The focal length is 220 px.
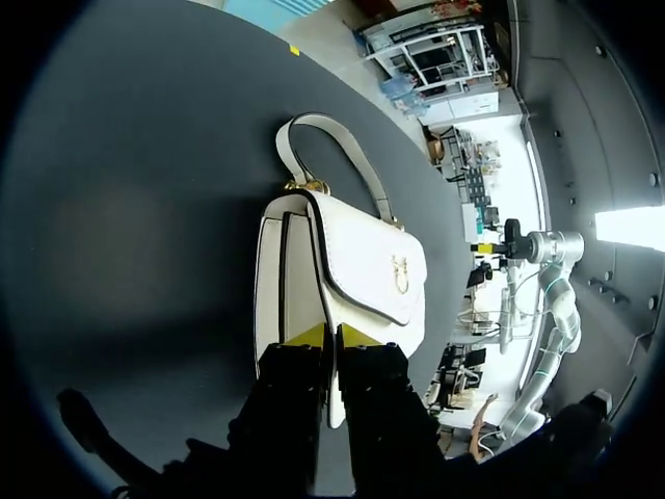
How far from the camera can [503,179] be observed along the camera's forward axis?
381.6 cm

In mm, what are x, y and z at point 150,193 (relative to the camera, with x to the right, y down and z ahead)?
(-102, -30, 89)

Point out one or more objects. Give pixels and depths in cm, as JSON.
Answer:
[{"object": "white bag", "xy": [369, 266], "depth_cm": 13.6}]

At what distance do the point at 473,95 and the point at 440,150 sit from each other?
5.553 ft

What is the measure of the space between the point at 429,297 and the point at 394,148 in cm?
34.7

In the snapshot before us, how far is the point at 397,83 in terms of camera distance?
263.8cm

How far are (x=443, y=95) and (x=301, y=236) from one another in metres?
4.614

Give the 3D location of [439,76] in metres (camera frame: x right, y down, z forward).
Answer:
(1.934, -3.107, 2.715)

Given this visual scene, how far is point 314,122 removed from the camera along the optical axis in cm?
19.5

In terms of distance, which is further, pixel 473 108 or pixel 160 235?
pixel 473 108

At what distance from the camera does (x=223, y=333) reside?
0.121 meters

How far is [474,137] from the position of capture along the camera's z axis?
3.971m

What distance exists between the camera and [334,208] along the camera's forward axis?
123mm

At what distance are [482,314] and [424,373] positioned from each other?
4.884 metres

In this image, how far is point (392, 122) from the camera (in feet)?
1.305

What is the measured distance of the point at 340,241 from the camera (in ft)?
0.389

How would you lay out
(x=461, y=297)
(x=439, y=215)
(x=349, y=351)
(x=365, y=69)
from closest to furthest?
1. (x=349, y=351)
2. (x=439, y=215)
3. (x=461, y=297)
4. (x=365, y=69)

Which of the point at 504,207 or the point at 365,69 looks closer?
the point at 365,69
